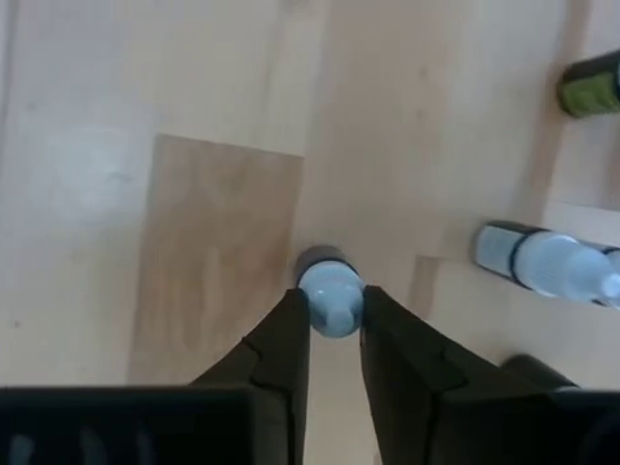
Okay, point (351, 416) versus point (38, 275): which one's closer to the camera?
point (38, 275)
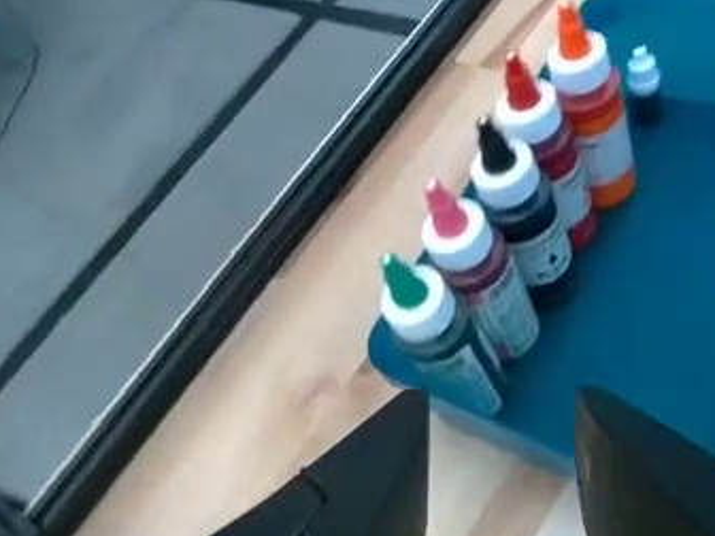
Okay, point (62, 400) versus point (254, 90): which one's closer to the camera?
point (62, 400)
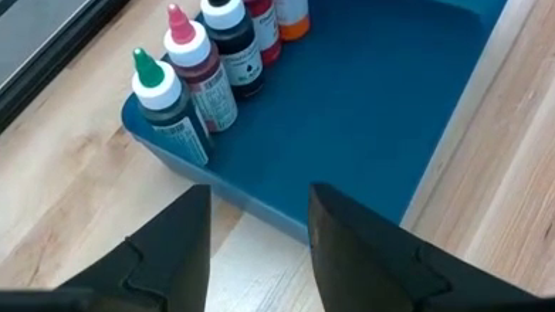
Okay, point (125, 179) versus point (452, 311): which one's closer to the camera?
point (452, 311)
